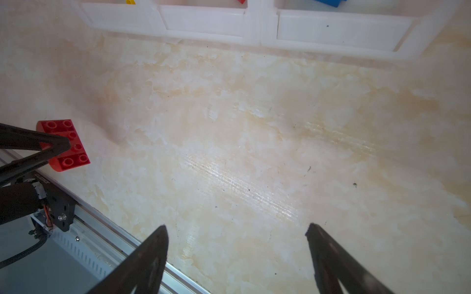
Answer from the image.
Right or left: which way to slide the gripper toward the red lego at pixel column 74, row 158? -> Left
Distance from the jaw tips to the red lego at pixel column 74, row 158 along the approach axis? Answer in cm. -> 13.4 centimetres
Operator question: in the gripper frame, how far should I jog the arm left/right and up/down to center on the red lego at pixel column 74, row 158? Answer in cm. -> Left 22.3 centimetres; down 3.5 centimetres
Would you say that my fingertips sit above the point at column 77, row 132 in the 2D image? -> No
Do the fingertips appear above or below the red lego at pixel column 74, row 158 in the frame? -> Below
